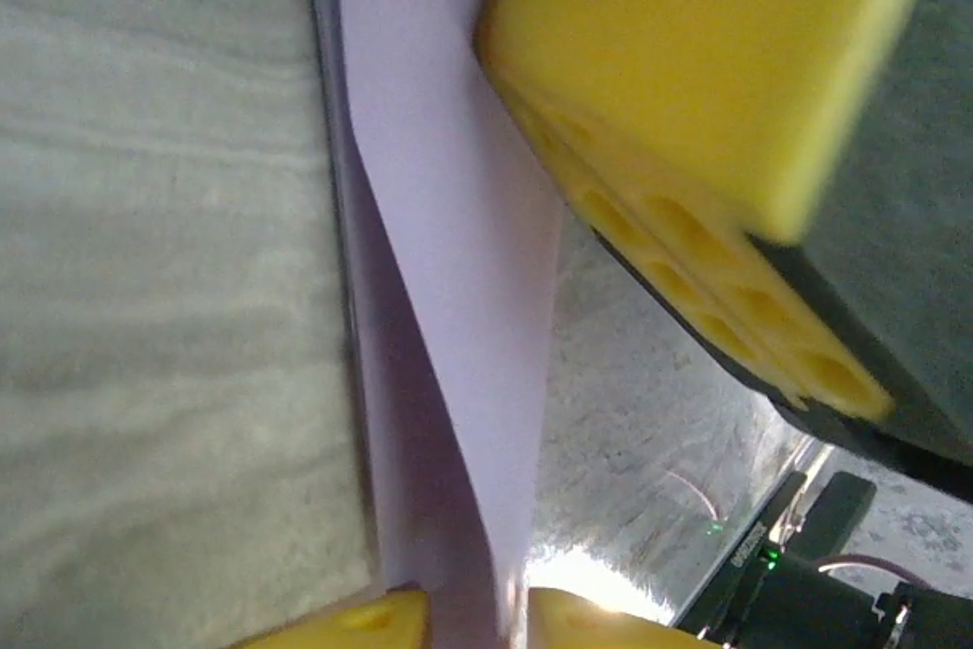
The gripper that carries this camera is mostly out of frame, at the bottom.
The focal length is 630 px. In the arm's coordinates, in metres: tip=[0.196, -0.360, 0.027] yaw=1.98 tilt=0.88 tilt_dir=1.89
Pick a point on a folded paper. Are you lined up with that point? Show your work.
Folded paper: at (460, 241)
Going straight down, the gripper lands at: (425, 589)
Offset right in the picture ≈ 0.009 m
Offset up in the picture ≈ 0.054 m
Picture right, in the arm's axes = (cos(yaw), sin(yaw)) = (cos(1.98), sin(1.98)) = (-0.398, 0.917)
Picture up, in the arm's axes = (-sin(yaw), cos(yaw)) = (-0.917, -0.398)
Move = offset right × picture right + offset up × picture up = 0.009 × (-0.398, 0.917) + 0.054 × (-0.917, -0.398) = (-0.053, -0.013) m
Target = tip + move = (0.196, -0.360) + (-0.053, -0.013) = (0.143, -0.373) m
Distance to move = √((-0.053)² + (-0.013)²) = 0.055 m
Lined up (within 0.02 m)? 0.055 ≥ 0.02, so no
